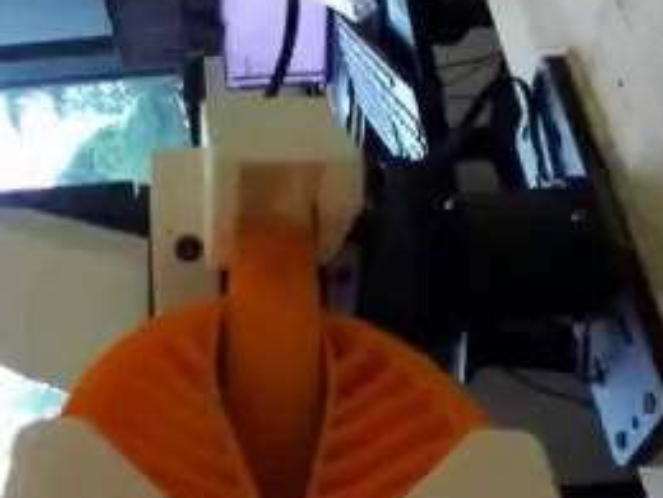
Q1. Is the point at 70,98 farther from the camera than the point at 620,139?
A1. yes

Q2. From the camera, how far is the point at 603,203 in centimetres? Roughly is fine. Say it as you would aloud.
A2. forty-three centimetres

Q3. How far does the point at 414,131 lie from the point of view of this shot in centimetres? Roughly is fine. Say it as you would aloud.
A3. eighty-two centimetres

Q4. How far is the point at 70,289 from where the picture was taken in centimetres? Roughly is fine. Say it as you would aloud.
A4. thirty-one centimetres

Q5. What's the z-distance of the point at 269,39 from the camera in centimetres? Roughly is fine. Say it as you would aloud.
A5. two hundred eighteen centimetres

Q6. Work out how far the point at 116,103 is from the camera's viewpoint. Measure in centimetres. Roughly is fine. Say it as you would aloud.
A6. three hundred forty-six centimetres

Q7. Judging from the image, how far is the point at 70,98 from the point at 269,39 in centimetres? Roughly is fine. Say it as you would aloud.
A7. one hundred fifty-three centimetres

